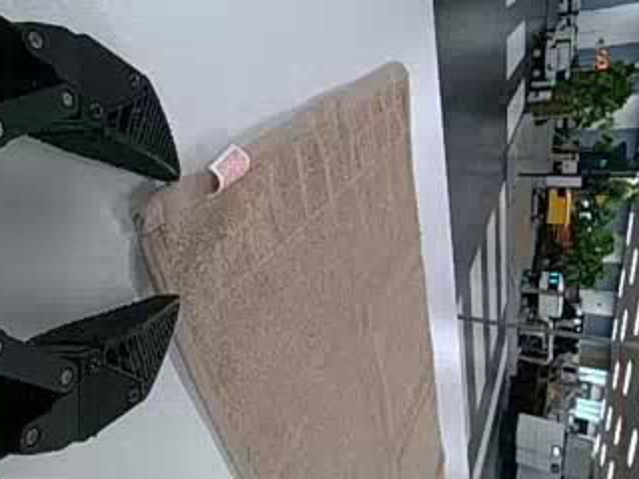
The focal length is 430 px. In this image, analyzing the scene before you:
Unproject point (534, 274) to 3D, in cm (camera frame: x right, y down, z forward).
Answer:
(431.2, 70.2, 853.4)

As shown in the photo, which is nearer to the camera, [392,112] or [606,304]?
[392,112]

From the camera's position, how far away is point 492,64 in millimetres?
4916

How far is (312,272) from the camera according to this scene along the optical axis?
12.84 inches

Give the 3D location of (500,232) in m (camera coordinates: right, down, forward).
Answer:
(2.536, -0.099, 5.983)

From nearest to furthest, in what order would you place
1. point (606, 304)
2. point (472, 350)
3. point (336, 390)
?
point (336, 390), point (472, 350), point (606, 304)

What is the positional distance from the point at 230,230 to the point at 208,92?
7.7 cm

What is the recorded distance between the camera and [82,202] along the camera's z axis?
0.196 metres

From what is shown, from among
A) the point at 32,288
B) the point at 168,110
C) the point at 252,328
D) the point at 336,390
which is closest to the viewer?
the point at 32,288

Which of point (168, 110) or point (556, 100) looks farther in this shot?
point (556, 100)

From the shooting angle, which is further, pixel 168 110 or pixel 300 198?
pixel 300 198

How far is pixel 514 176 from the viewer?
6510 millimetres

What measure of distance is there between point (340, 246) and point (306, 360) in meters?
0.095

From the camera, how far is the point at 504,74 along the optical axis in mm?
5610

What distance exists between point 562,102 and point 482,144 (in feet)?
13.484

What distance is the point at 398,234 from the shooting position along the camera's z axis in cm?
46.4

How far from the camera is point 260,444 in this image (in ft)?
0.946

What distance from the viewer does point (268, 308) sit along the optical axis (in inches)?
11.22

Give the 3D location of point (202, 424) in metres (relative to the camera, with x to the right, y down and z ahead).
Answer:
(-0.068, 0.107, 0.253)

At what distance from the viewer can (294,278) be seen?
307mm

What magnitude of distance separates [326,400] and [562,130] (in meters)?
10.896

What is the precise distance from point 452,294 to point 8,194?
0.626 metres

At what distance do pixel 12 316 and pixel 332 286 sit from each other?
0.221 m
